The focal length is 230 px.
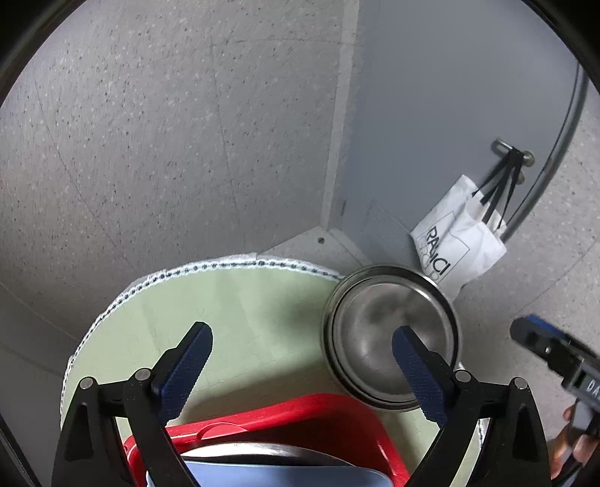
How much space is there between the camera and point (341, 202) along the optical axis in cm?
125.6

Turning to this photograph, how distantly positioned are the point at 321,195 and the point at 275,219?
0.269 metres

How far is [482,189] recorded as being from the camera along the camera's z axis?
1.825 feet

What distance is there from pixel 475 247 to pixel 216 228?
3.325 ft

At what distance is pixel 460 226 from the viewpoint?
2.286 ft

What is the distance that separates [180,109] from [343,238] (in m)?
1.133

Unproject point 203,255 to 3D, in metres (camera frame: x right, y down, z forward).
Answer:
(-0.438, -0.007, 1.031)

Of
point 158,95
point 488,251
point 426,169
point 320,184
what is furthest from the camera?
point 320,184

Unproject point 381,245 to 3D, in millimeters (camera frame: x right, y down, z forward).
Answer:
(487, -64, 1251)

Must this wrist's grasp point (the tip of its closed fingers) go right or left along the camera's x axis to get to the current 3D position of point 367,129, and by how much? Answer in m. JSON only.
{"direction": "right", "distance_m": 0.322}

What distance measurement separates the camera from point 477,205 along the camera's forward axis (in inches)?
23.48

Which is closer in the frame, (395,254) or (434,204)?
(434,204)

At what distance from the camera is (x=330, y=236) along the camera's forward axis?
4.539ft

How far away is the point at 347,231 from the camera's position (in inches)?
54.85

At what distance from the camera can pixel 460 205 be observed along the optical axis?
67.4 cm

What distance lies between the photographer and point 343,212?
1349 millimetres

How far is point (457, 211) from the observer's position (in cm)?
69.9

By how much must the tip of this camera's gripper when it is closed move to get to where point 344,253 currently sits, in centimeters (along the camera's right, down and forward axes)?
(28.0, -5.5, 118.0)

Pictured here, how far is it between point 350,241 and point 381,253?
0.207m

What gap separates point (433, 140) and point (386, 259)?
732 mm

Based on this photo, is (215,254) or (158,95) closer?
(158,95)

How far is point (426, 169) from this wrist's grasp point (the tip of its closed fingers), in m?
0.886

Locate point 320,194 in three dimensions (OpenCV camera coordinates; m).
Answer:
(0.124, -0.315, 1.130)

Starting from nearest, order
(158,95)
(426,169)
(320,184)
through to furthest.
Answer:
(158,95) < (426,169) < (320,184)

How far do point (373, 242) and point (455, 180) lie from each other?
2.253 ft
